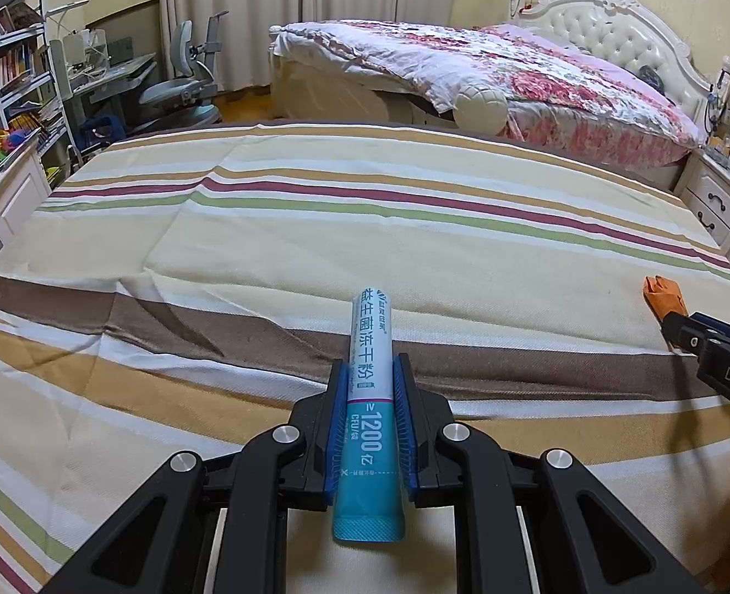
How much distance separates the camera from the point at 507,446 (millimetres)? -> 116 mm
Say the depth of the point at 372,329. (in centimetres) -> 12 cm
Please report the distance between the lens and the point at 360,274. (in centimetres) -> 17 cm
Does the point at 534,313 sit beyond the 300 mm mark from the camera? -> No
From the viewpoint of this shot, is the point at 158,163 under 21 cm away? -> No
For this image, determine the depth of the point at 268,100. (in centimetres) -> 217 cm
